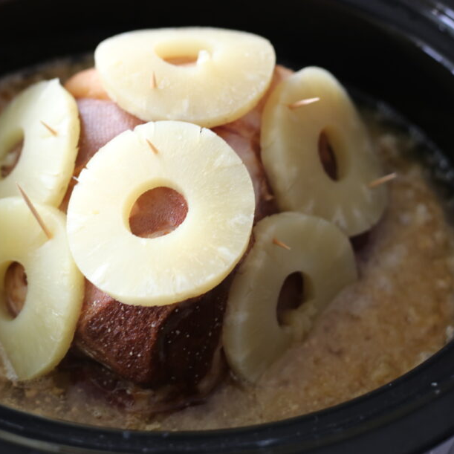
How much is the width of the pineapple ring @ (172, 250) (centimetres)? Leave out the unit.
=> 8.4
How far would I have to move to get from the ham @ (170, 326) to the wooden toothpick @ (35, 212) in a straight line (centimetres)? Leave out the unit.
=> 8.1
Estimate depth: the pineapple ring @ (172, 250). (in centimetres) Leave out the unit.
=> 53.4
